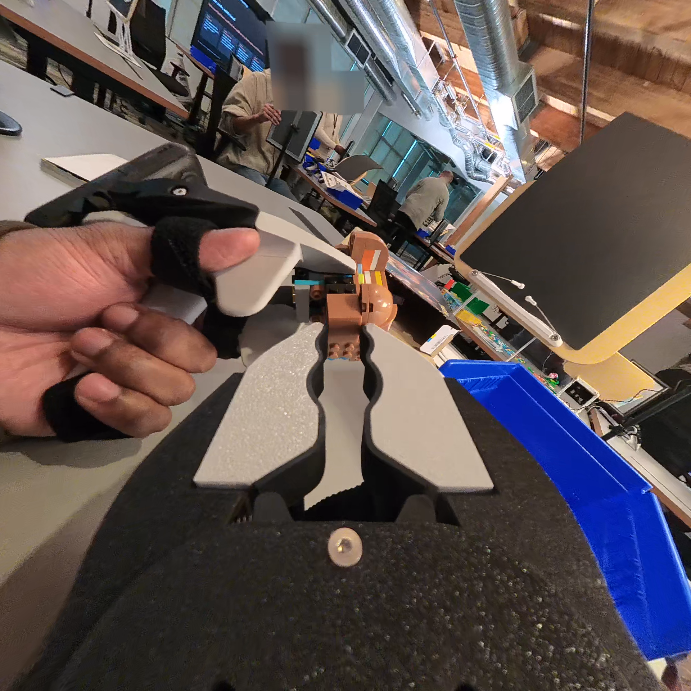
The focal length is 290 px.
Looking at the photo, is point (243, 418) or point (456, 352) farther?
point (456, 352)

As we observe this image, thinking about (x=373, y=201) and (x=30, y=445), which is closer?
(x=30, y=445)

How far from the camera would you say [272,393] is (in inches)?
3.42

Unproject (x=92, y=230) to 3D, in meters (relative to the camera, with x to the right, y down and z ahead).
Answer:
(-0.108, -0.049, 0.123)

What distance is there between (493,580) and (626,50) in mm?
5228

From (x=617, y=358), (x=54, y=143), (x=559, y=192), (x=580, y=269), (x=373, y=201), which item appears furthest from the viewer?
(x=373, y=201)

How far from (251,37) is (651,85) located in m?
5.396

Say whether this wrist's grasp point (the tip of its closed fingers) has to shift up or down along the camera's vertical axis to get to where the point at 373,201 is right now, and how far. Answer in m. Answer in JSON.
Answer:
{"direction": "up", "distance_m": 1.978}

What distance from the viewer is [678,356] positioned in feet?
13.735

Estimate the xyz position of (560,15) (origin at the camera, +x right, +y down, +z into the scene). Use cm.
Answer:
(200.1, -306.9, 269.7)

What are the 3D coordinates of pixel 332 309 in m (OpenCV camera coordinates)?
(-0.007, -0.018, 0.141)

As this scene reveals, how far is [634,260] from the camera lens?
0.498 m

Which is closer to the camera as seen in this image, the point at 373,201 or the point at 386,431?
the point at 386,431

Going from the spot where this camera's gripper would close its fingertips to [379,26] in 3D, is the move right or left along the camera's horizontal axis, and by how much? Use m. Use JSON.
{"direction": "right", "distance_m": 0.541}

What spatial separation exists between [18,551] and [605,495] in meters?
0.559

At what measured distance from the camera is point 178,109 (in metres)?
1.426

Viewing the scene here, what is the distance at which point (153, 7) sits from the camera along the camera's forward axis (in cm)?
305.1

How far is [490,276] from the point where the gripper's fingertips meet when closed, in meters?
0.553

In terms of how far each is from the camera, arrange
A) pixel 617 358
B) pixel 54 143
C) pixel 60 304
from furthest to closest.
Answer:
1. pixel 617 358
2. pixel 54 143
3. pixel 60 304

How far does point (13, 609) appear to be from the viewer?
0.104 meters

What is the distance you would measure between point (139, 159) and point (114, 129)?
0.459 m

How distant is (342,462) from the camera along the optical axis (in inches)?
9.55

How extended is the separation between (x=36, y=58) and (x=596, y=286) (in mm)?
3015

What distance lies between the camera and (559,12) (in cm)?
269.4

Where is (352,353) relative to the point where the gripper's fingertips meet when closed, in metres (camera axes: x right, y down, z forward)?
(0.004, 0.013, 0.015)

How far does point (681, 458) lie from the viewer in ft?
7.396

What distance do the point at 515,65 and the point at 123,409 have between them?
4853mm
